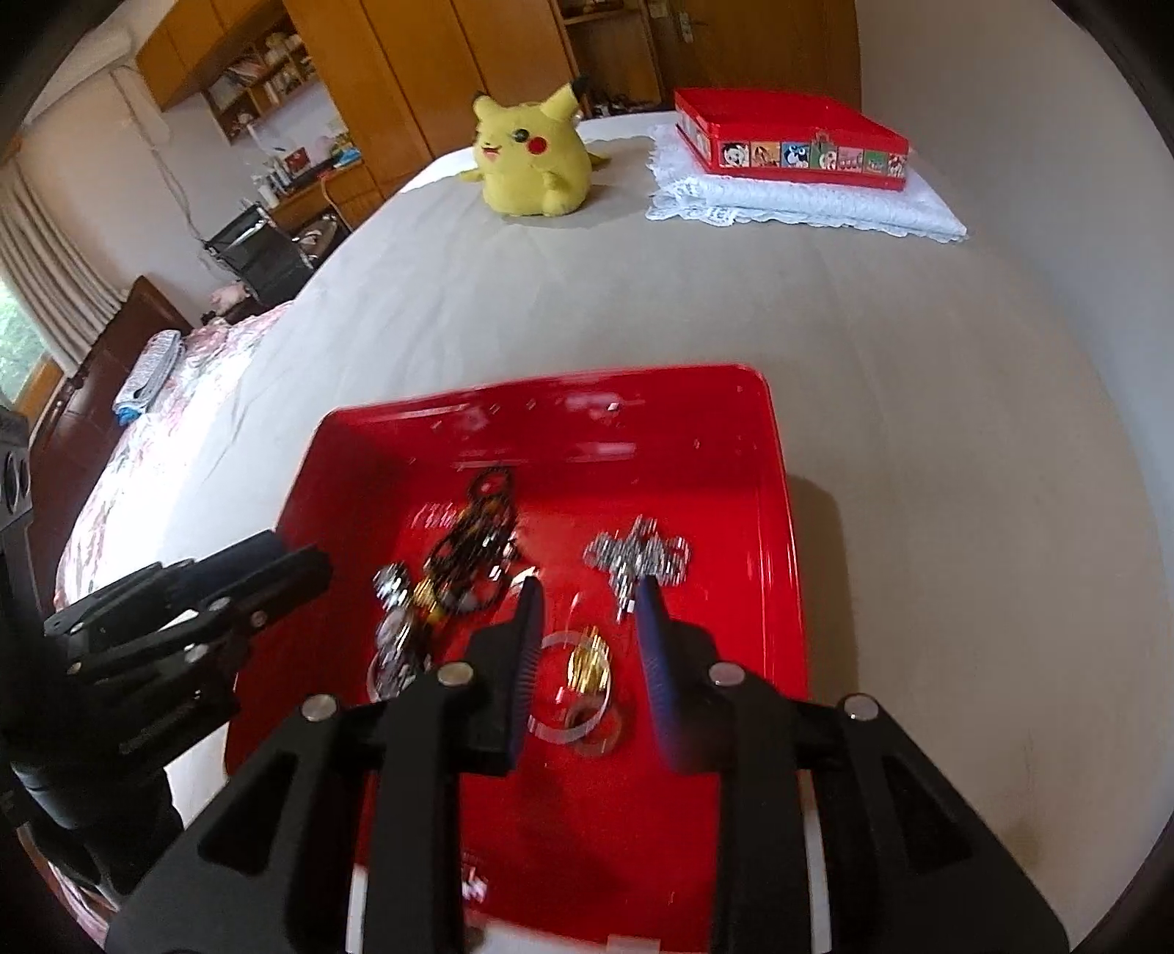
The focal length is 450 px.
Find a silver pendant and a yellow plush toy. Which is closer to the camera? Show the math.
Silver pendant: pixel (639, 555), depth ≈ 21.5 cm
Yellow plush toy: pixel (533, 166), depth ≈ 37.2 cm
Depths: 21.5 < 37.2
Answer: silver pendant
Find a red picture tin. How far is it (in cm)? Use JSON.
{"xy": [793, 140], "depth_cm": 32.4}
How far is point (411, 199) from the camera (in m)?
0.64
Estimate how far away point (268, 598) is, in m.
0.12
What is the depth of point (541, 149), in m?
0.36
